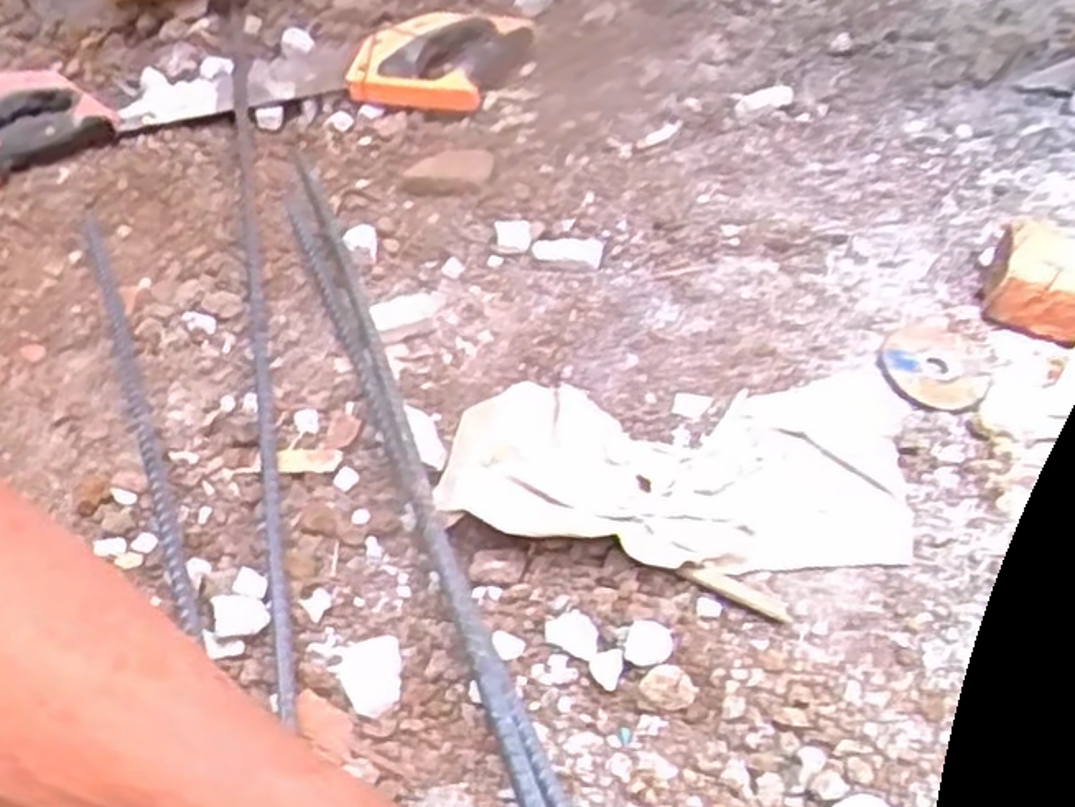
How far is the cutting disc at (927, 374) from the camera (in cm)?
69.2
